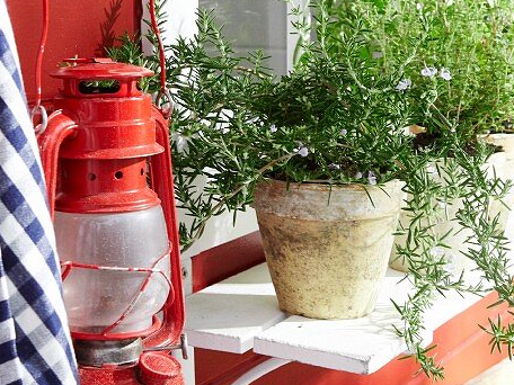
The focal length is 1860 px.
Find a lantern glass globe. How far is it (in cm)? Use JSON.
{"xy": [114, 269], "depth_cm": 124.8}
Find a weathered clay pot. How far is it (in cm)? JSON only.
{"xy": [327, 244], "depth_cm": 142.2}
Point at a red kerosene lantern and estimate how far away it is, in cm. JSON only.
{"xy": [117, 252], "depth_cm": 124.9}
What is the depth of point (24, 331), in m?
1.160
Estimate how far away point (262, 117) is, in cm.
143.6
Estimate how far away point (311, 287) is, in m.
1.446
